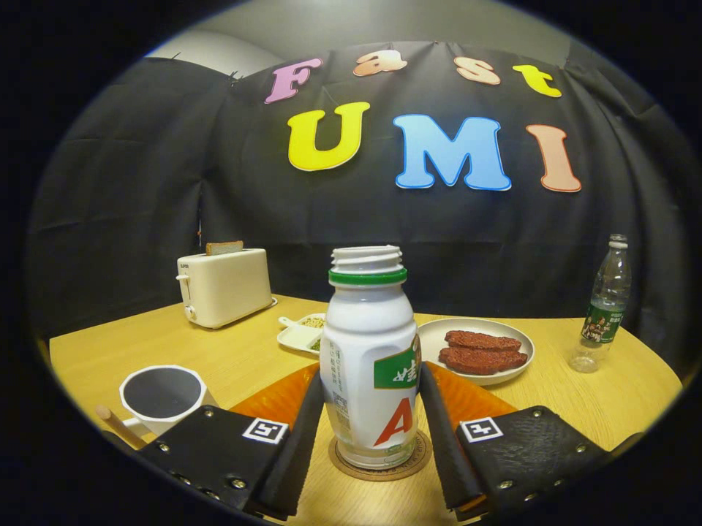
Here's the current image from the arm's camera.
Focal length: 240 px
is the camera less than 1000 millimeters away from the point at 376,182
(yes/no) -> yes
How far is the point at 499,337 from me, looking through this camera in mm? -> 290 millimeters
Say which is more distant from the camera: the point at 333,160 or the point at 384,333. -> the point at 333,160
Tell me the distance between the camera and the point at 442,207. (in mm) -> 650 millimeters
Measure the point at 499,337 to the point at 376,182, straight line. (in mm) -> 610 millimeters
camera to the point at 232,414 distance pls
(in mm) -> 69 millimeters
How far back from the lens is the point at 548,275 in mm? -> 551 millimeters
